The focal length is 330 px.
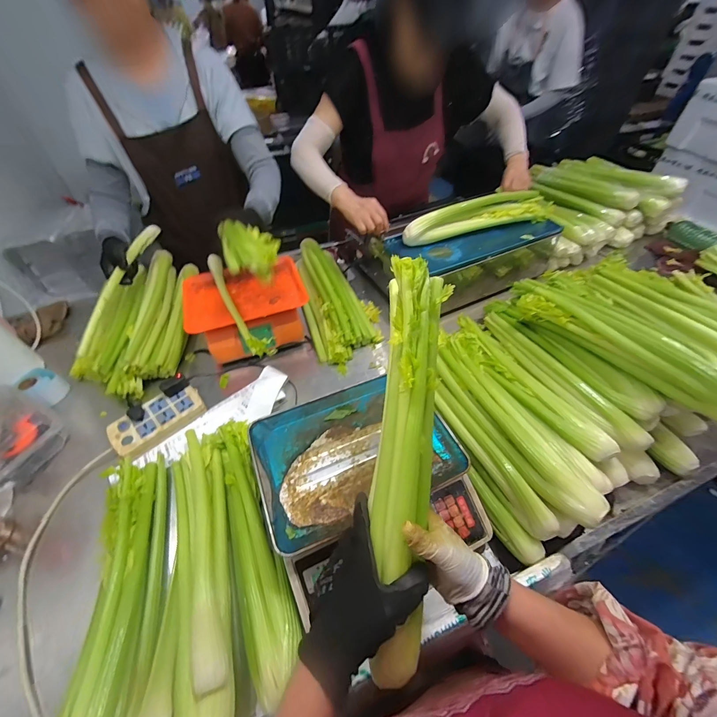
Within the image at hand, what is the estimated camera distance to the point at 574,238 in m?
1.02

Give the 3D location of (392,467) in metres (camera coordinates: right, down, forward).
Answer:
(0.036, 0.116, 0.345)

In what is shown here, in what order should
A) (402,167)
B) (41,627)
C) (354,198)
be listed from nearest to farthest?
(41,627)
(354,198)
(402,167)

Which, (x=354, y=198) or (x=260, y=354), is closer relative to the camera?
(x=260, y=354)

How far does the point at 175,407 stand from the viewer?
2.308ft

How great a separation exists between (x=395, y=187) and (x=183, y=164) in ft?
2.04

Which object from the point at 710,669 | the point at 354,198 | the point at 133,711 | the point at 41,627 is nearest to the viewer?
the point at 710,669

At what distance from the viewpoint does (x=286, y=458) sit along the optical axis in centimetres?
55.2

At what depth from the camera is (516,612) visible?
31.5 centimetres

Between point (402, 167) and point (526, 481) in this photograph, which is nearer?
point (526, 481)

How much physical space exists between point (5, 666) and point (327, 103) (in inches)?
50.04

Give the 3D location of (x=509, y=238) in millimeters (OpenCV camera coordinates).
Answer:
(418, -332, 898)

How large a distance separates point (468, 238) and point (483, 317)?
0.727 feet

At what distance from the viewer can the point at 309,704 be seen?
0.25m

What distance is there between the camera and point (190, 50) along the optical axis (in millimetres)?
777

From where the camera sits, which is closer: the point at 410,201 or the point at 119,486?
the point at 119,486

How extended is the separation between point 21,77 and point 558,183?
214.8cm

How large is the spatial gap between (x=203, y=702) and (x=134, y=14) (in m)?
1.19

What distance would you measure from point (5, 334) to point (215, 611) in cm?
75.1

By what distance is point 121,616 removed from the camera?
463 millimetres

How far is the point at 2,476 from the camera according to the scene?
0.59 metres

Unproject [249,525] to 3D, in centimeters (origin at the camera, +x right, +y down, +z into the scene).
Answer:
(-18.0, 27.5, 53.7)

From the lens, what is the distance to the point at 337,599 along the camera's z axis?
30.9cm
